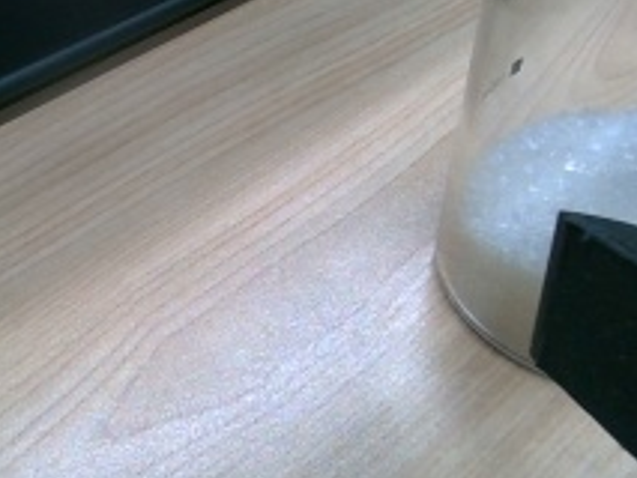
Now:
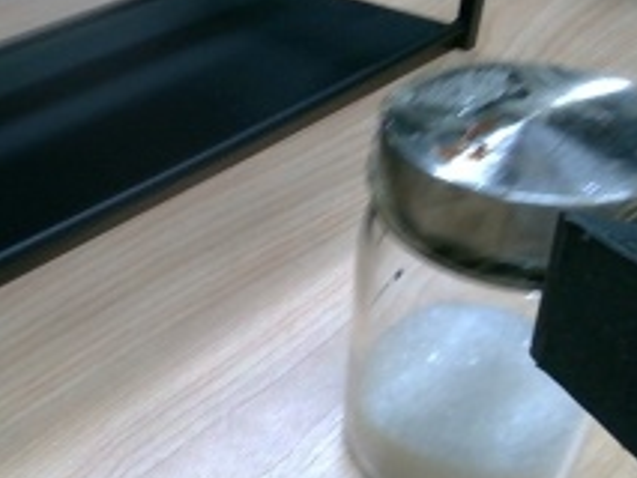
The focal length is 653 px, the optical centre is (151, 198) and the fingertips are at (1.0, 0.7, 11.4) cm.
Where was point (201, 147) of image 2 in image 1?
out of view
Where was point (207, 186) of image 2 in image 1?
[239, 14]
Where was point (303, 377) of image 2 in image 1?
[375, 216]
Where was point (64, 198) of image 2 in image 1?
[61, 34]
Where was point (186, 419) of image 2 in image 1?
[226, 269]
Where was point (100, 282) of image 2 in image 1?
[111, 121]
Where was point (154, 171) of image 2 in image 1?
[159, 0]
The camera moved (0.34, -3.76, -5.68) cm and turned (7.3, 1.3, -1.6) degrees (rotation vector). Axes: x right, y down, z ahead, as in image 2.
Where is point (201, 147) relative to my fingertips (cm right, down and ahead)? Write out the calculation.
Same point in image 1: out of view, so can't triangulate
Depth: about 36.2 cm
Right of the camera = (x - centre x) * depth / focal length = (201 - 151) * 36.2 / 653 = 2.8 cm
Down from the camera = (y - centre y) * depth / focal length = (147 - 198) * 36.2 / 653 = -2.8 cm
Offset = (right, down, depth) - fingertips = (2.8, -2.8, 36.2) - (1.0, 0.7, 11.4) = (1.8, -3.5, 24.8) cm
Between the fingers? no
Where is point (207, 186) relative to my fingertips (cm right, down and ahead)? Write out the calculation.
Same point in image 1: (239, 14)
Lens distortion: small
Without the rotation = (239, 14) rotated by (-7.3, -1.3, 1.6) degrees = (226, 104)
Shift in y = 104 - 186 = -82 px
Pixels from centre = 104 - 198 = -94 px
Depth = (focal length * move down - pixels from centre * move ahead) / shift = (653 * (-3.76) - (-94) * (-5.68)) / (-82) = (-2455.28 - 533.92) / (-82) = -2989.2 / (-82) = 36.5 cm
Right of the camera = (x - centre x) * depth / focal length = (207 - 151) * 36.5 / 653 = 3.1 cm
Down from the camera = (y - centre y) * depth / focal length = (186 - 198) * 36.5 / 653 = -0.7 cm
Offset = (right, down, depth) - fingertips = (3.1, -0.7, 36.5) - (1.0, 0.7, 11.4) = (2.1, -1.4, 25.1) cm
Between the fingers? no
